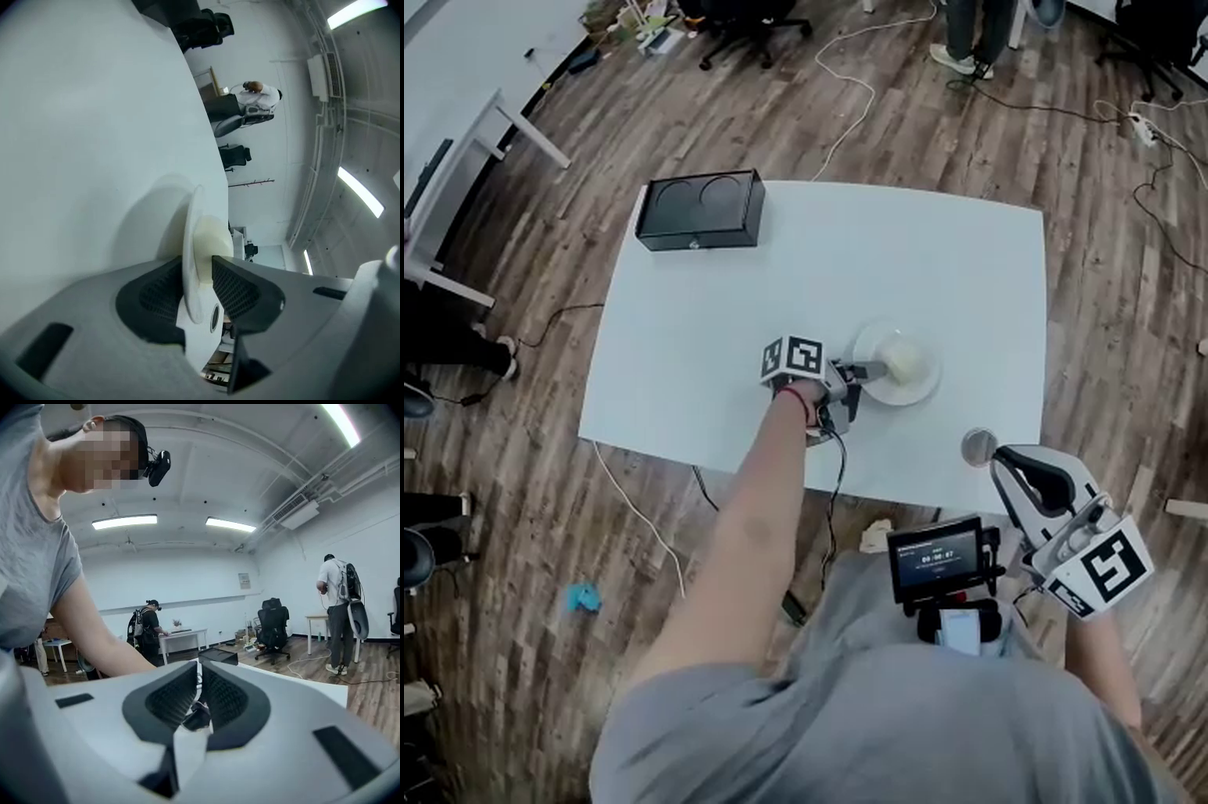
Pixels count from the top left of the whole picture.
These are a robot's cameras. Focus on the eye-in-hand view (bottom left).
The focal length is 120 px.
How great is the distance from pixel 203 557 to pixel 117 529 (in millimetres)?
2409

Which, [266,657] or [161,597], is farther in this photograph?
[161,597]

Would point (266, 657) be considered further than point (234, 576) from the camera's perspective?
No

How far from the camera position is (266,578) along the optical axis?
3623mm

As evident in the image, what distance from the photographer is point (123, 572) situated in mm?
2743

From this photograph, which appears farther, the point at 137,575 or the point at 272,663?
the point at 137,575

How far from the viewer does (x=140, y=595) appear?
2847mm

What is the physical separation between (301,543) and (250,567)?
180.3 centimetres

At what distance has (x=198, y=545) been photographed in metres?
3.205

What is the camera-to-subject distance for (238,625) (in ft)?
11.911

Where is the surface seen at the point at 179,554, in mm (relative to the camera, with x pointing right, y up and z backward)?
(-584, 1413, -3174)

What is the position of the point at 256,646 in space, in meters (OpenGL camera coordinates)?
(1.392, -1.046, -2.663)

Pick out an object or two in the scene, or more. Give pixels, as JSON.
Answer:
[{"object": "standing person", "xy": [338, 608]}]

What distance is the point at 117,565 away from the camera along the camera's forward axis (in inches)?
106.30

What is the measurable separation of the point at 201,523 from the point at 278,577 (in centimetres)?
265.0

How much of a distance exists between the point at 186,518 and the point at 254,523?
71.52 inches

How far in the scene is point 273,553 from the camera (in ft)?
10.251

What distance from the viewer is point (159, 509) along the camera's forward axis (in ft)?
6.260
